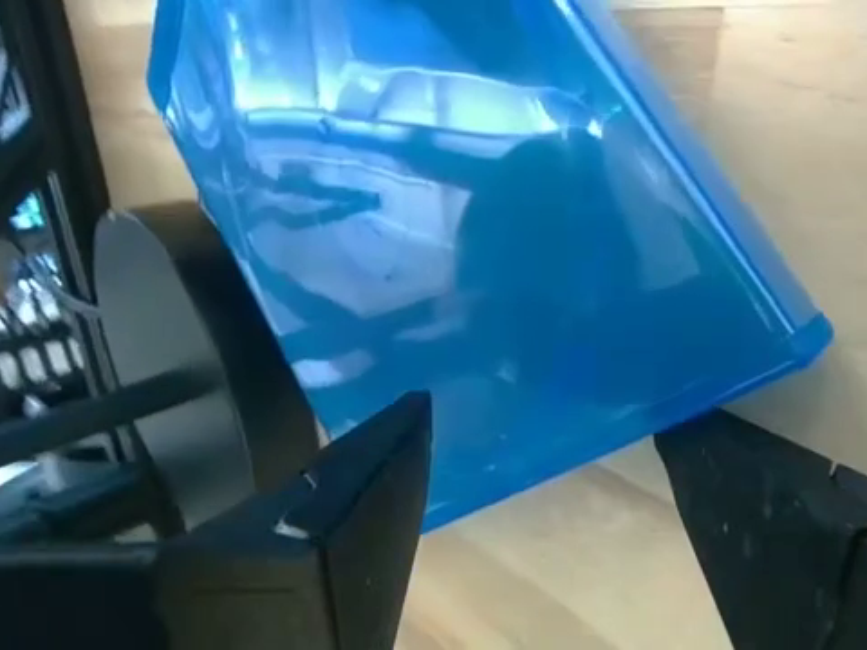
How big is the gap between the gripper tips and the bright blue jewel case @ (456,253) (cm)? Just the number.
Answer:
3.9
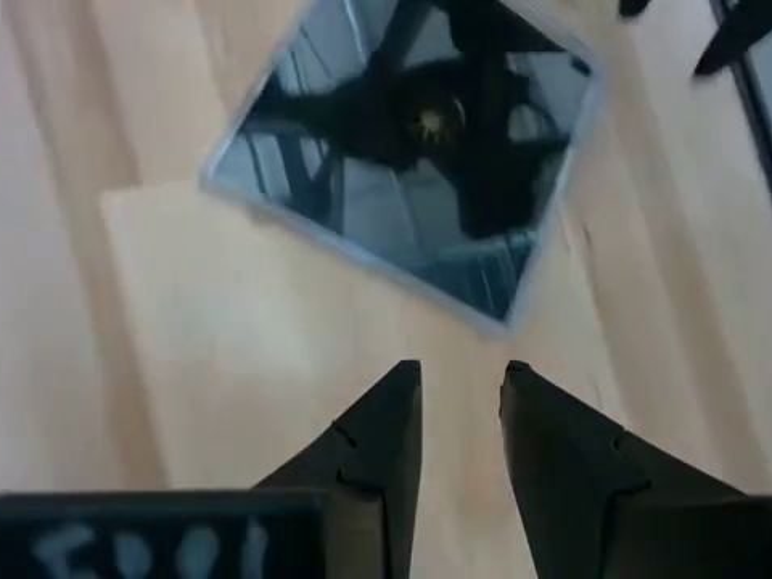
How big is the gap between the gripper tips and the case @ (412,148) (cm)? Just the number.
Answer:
13.6
